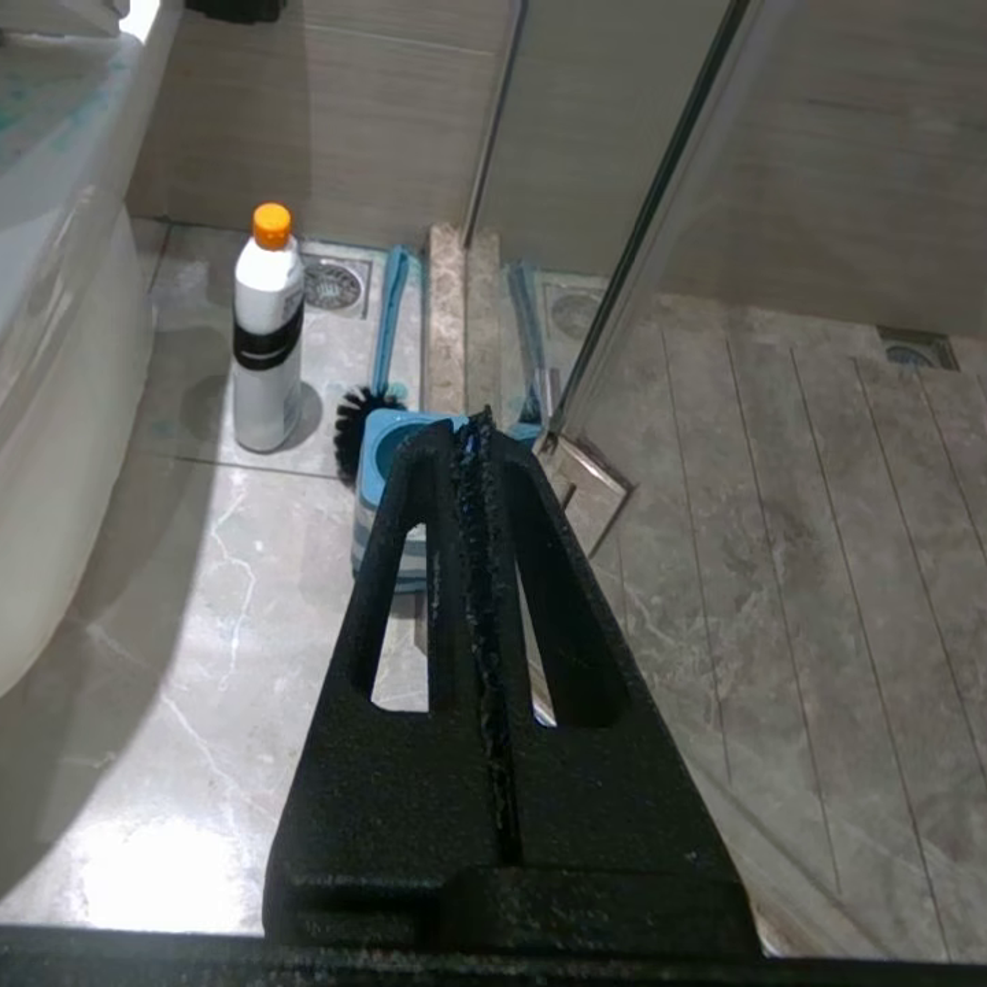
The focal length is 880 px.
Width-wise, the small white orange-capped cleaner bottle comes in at 6.4 centimetres.
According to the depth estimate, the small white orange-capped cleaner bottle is 79.4 centimetres from the camera.
